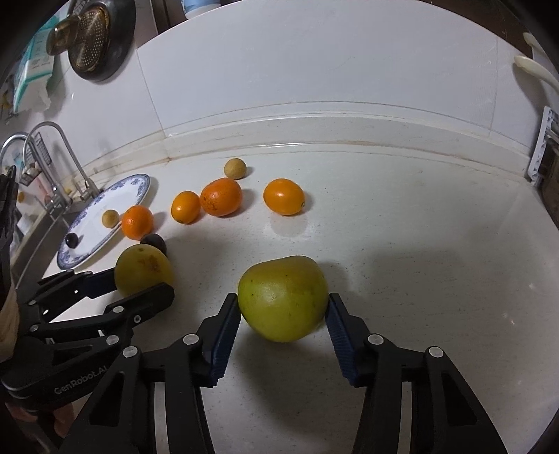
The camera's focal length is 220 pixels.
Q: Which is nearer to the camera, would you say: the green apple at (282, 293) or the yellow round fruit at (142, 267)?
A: the green apple
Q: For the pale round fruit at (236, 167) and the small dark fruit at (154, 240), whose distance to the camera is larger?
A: the pale round fruit
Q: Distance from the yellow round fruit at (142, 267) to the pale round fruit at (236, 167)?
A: 15.9 centimeters
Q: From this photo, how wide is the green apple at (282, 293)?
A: 4.5 centimeters
